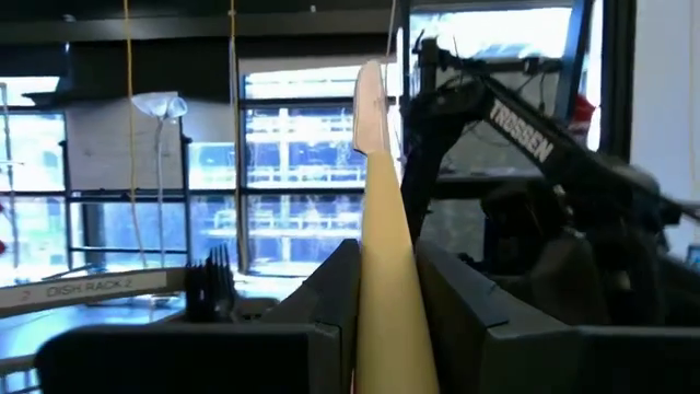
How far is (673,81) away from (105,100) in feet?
14.560

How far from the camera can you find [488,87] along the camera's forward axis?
434 millimetres

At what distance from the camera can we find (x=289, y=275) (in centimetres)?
332.5

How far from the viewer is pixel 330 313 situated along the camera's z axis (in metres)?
0.064

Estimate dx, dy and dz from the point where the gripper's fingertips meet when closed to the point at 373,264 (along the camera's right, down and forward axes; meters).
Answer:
(-0.004, -0.001, -0.011)

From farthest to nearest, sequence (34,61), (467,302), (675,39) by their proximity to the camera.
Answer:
(34,61), (675,39), (467,302)

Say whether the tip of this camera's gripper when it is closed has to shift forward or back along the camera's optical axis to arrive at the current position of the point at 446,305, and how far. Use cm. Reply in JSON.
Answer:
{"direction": "back", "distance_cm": 3.1}

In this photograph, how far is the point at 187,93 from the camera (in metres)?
3.169

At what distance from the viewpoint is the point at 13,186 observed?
3.084 m

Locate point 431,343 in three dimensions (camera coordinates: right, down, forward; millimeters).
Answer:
(19, 35, 88)

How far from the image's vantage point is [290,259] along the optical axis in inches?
130.90

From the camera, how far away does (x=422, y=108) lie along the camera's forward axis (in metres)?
0.520

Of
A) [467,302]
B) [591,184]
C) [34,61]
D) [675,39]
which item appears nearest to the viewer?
[467,302]

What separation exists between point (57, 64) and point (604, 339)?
4236 millimetres

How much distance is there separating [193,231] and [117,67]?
159.6 centimetres

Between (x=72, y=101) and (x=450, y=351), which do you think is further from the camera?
(x=72, y=101)

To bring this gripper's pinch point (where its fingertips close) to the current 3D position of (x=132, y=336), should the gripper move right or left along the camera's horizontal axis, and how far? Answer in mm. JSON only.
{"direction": "left", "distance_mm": 32}

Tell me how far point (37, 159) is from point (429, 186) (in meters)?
3.872

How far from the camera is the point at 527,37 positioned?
116.57 inches

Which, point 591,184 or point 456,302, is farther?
point 591,184

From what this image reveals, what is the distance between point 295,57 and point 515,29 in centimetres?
191.4

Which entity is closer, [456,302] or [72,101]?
[456,302]

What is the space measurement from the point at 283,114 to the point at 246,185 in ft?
2.429

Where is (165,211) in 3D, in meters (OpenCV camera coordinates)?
(-1.694, 0.102, 3.181)

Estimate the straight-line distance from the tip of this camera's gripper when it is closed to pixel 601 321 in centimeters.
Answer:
20.1

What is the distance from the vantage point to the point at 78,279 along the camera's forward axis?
253 mm

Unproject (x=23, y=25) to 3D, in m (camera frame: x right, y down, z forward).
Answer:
(-2.895, -1.533, 3.089)
